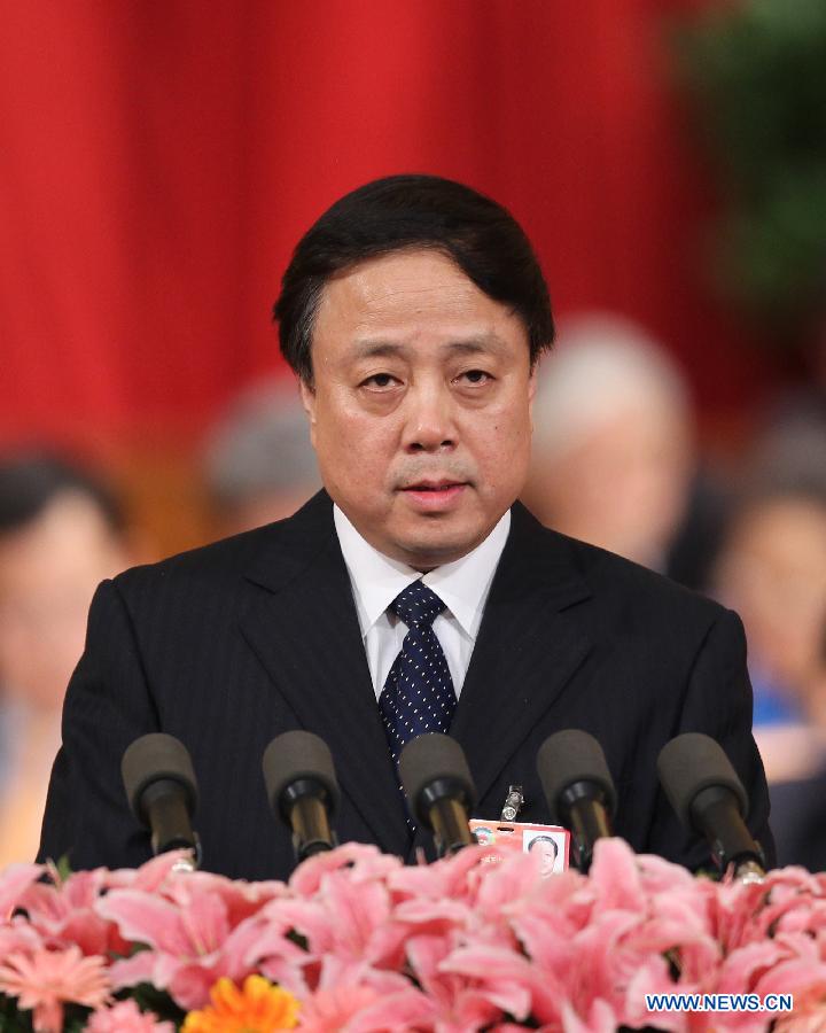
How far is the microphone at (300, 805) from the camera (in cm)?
584.2
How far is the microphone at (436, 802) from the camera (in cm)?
584.0
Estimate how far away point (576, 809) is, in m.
5.847
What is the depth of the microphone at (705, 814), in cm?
584.8
